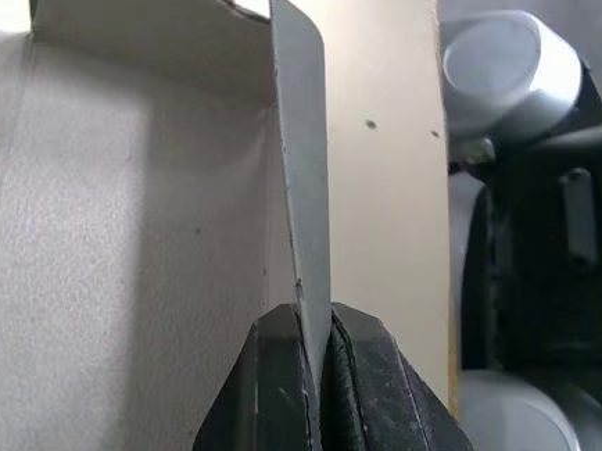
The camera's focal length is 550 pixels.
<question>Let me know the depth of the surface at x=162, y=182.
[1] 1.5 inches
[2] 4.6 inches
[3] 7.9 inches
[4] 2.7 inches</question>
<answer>[2]</answer>
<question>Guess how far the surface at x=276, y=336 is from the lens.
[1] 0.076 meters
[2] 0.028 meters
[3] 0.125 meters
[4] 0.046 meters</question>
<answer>[1]</answer>
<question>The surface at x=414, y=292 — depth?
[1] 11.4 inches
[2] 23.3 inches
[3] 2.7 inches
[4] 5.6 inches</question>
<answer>[4]</answer>
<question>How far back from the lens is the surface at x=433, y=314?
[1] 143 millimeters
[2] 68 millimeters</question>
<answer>[1]</answer>
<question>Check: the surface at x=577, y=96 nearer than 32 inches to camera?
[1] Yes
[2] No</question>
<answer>[1]</answer>
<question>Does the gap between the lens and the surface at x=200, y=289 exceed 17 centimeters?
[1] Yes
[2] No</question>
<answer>[2]</answer>
